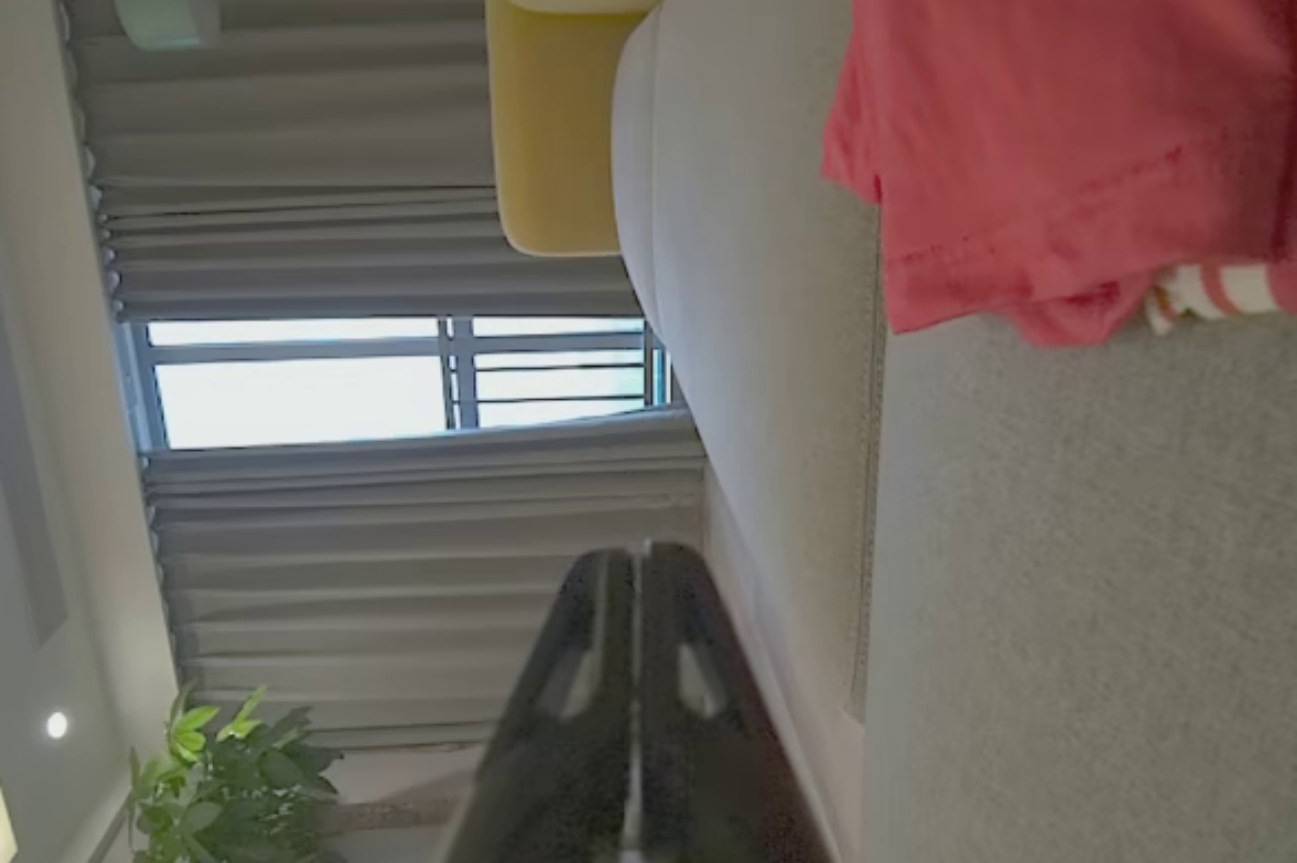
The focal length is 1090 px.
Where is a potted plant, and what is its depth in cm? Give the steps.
Position in the image: (226, 806)
Edge pixels: (130, 834), (324, 818)
Size in the image = √((324 - 130)² + (834 - 818)²) = 195 px
Real size ≈ 60.2 cm
Depth = focal length × real size / size in the image = 1090 × 60.2 / 195 = 336.5 cm
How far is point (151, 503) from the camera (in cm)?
396.3
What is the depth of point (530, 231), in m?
2.84
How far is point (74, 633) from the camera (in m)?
3.84
